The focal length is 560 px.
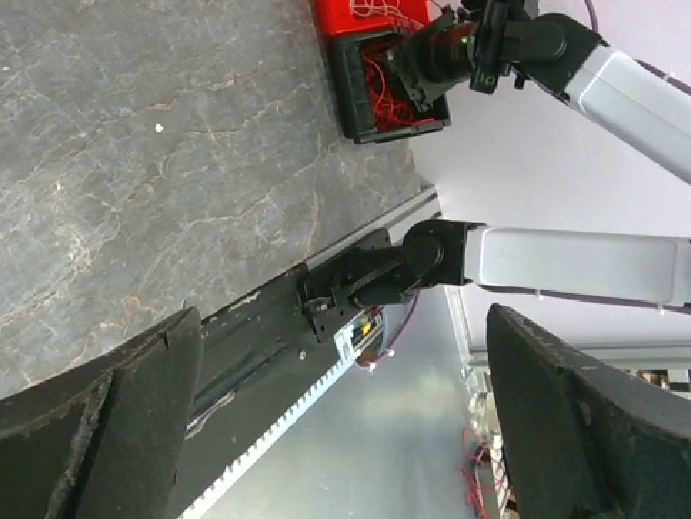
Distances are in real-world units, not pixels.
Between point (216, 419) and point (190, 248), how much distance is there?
0.135 meters

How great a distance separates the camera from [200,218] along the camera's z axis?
44.9cm

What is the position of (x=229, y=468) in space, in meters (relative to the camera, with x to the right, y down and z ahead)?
(-0.091, 0.164, 0.443)

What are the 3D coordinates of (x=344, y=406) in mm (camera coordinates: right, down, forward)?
(-1, 155, 593)

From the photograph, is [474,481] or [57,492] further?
[474,481]

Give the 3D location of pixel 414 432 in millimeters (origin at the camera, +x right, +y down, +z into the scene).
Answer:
(90, 223, 726)

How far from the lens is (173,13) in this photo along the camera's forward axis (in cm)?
44.5

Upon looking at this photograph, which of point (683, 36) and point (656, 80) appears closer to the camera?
point (656, 80)

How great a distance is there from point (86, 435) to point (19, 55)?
13.03 inches

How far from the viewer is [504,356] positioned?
0.425 ft

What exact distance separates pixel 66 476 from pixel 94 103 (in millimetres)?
351

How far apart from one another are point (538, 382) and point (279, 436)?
0.425m

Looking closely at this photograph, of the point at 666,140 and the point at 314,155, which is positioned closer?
the point at 666,140

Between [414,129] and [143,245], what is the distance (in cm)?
36.5

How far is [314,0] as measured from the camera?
62.7 cm

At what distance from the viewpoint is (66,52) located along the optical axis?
361 mm

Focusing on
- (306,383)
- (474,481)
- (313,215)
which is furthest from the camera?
(474,481)

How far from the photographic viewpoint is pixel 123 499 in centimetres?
9.9

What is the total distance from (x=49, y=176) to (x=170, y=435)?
0.278m

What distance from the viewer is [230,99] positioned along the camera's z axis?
1.615 ft

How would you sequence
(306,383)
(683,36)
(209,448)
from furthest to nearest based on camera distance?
1. (683,36)
2. (306,383)
3. (209,448)

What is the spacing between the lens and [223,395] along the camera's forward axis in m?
0.446

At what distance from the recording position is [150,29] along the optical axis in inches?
16.65
